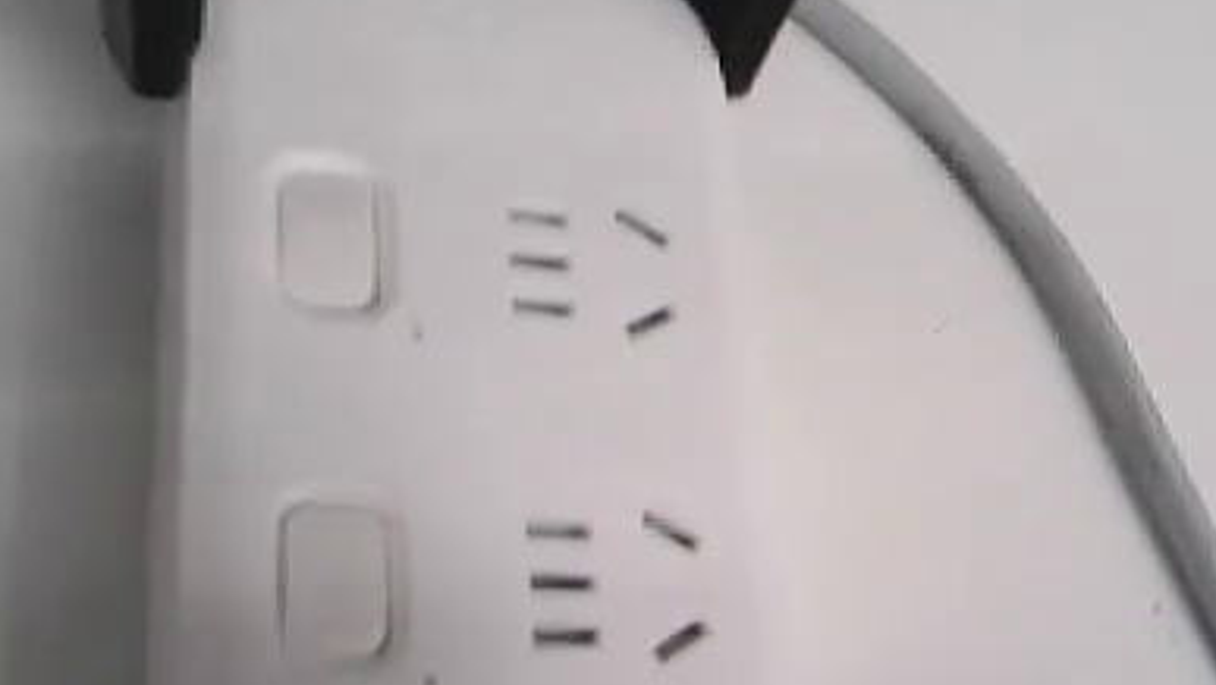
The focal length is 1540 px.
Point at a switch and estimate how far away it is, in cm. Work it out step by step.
Position in the image: (331, 548)
Edges: (336, 507), (336, 664)
Apparent size = 664 - 507 = 157 px
True size ≈ 1.7 cm
Depth = focal length * true size / apparent size = 1540 * 1.7 / 157 = 16.7 cm
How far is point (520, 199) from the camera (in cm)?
19.4
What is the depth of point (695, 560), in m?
0.186
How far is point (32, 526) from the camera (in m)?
0.183
